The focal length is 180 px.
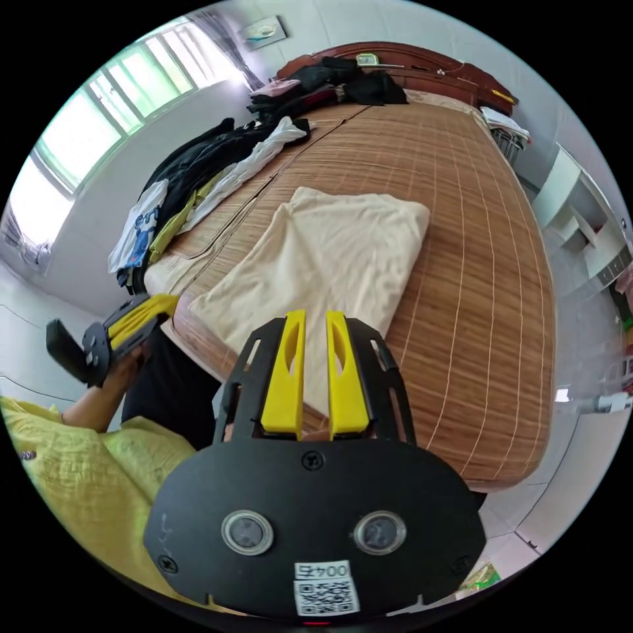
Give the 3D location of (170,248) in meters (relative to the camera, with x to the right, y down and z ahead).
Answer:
(-0.536, -0.260, 0.511)

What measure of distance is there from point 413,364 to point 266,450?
0.806ft

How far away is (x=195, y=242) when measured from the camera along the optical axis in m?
0.47

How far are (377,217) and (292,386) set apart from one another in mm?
358

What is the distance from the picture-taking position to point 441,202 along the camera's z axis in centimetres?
32.6

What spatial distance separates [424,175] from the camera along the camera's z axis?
0.36 metres

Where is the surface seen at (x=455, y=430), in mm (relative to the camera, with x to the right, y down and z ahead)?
(192, 153, 186)

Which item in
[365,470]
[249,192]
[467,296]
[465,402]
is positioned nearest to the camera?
[365,470]

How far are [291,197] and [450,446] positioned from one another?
2.033ft

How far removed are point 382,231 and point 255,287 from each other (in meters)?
0.26

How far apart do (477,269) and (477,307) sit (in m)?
0.08

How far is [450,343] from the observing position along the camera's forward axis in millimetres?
236

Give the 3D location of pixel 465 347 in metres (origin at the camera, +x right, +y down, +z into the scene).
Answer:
(0.226, 0.040, 0.227)

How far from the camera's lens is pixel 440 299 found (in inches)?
10.36

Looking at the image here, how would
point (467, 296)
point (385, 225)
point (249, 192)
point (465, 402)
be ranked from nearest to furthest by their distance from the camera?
point (465, 402) < point (467, 296) < point (385, 225) < point (249, 192)

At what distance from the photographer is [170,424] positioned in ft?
0.89

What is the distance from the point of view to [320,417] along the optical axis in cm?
21.9

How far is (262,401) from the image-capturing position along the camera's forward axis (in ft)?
0.22

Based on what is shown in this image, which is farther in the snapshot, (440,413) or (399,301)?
(399,301)

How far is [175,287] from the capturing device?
384 millimetres

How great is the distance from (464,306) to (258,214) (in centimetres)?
51.7

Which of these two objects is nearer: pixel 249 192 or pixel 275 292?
pixel 275 292

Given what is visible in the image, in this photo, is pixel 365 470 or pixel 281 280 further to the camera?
pixel 281 280
